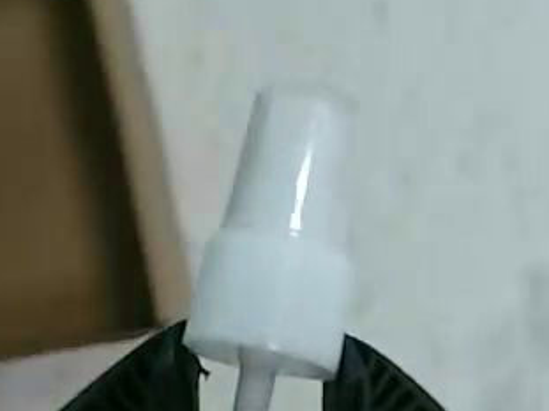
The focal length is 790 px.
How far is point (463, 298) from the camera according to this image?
0.285m

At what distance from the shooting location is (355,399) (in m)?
0.122

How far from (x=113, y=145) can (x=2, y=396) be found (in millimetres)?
105

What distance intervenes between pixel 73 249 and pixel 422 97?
0.467ft

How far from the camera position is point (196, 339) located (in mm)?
128

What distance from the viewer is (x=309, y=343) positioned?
0.127 meters

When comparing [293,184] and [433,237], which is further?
[433,237]

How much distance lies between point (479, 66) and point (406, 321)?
0.098 metres

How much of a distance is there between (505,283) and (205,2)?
153 millimetres

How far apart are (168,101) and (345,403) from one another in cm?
20.1

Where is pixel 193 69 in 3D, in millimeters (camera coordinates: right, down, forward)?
(-30, -51, 305)

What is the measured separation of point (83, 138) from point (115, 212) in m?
0.031

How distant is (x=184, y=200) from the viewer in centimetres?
29.8

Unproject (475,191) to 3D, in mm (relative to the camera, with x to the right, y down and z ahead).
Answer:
(73, -5, 290)

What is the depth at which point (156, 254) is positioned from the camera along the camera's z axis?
0.261 meters

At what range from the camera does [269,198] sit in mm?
135

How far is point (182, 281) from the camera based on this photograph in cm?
27.9

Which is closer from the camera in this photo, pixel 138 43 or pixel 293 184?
pixel 293 184

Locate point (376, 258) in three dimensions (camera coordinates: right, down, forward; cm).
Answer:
(3.7, 1.9, 28.9)

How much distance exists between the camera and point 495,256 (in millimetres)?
286
